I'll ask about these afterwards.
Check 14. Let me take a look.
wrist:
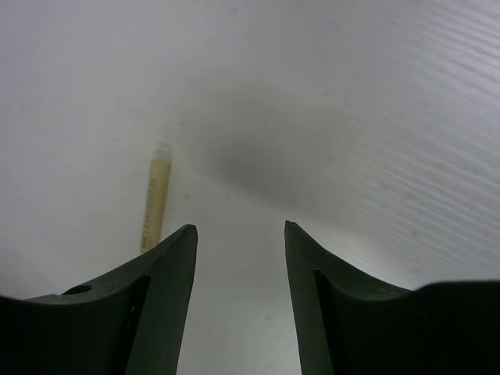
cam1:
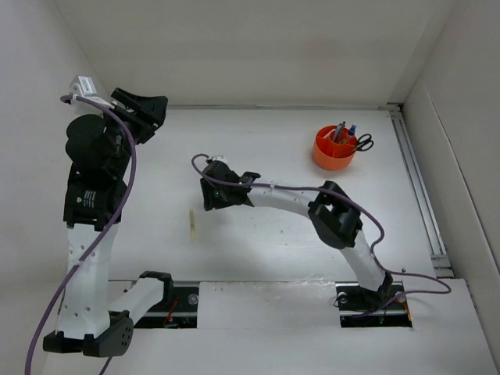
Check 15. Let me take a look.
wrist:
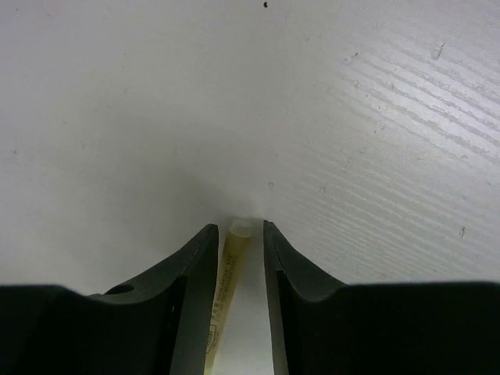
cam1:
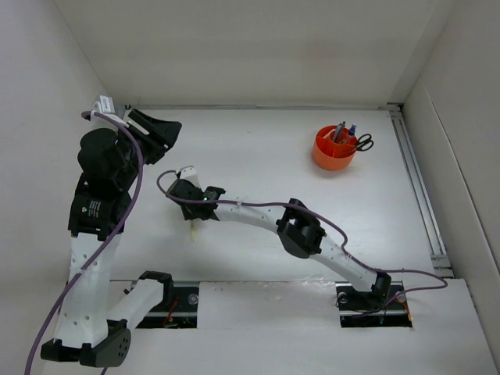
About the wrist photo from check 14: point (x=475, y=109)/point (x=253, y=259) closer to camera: Point (x=475, y=109)
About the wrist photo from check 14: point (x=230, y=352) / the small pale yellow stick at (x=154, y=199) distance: 12.1 cm
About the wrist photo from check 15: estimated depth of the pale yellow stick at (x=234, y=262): 15.2 cm
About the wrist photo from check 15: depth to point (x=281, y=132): 14.3 cm
